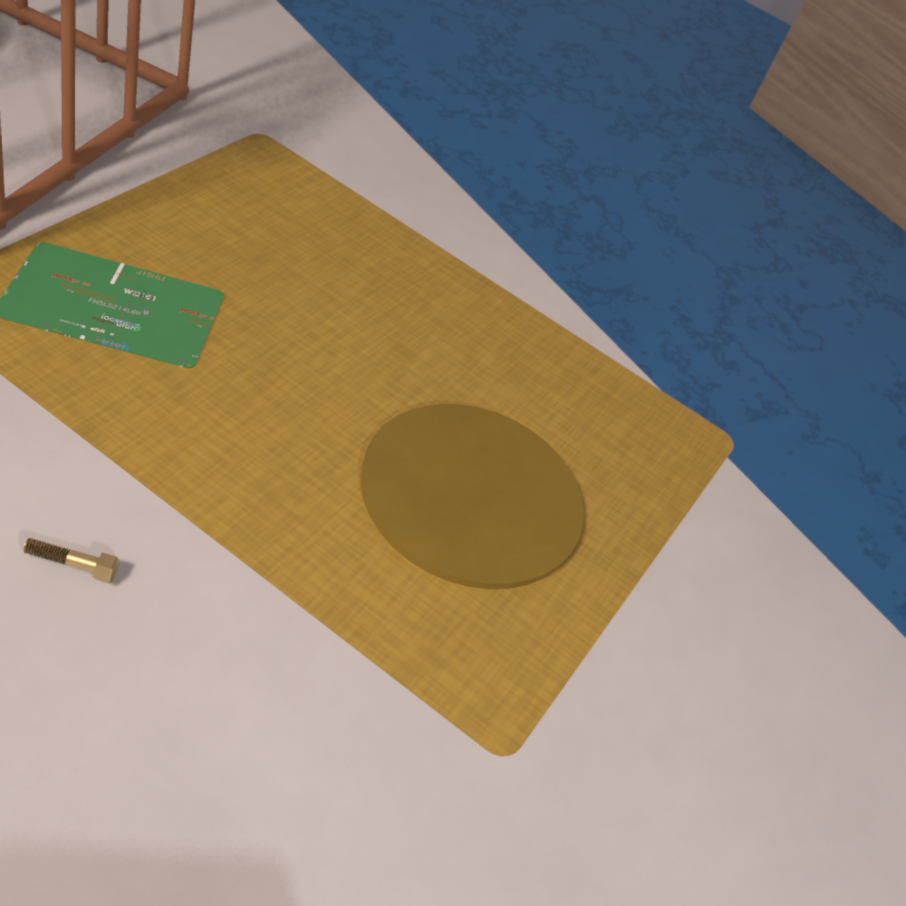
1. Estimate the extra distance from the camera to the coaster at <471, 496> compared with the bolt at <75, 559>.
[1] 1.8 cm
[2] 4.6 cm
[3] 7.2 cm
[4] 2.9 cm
3
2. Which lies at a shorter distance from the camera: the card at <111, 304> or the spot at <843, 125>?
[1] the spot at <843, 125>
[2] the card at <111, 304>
2
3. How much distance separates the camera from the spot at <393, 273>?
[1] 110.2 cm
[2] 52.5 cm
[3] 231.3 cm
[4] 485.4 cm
2
